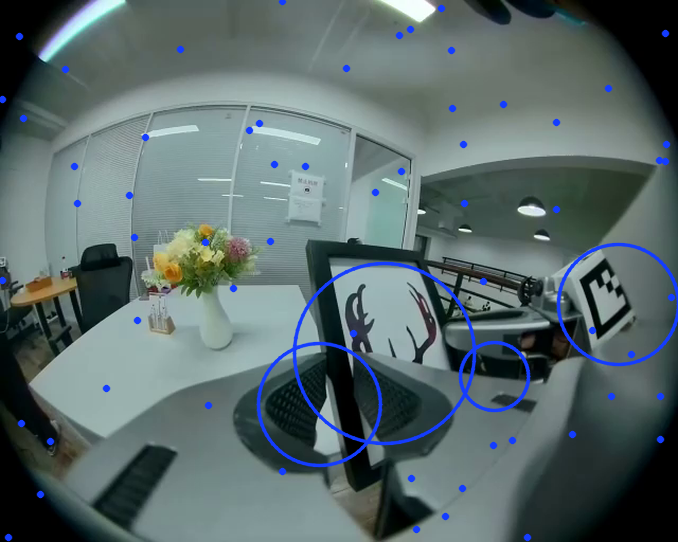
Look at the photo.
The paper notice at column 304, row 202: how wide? about 0.33 m
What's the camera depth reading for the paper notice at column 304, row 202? about 1.44 m
